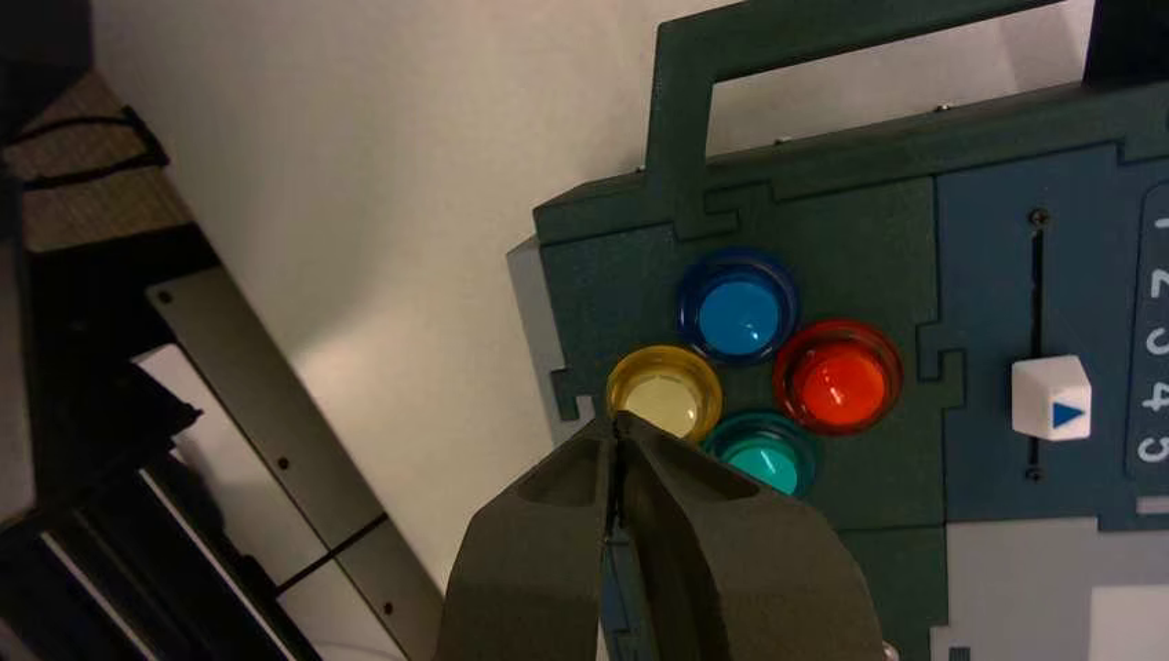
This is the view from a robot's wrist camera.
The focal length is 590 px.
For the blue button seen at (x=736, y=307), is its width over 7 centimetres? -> No.
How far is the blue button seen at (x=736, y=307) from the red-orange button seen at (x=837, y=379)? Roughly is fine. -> About 3 centimetres.
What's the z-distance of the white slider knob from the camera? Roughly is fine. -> About 14 centimetres.
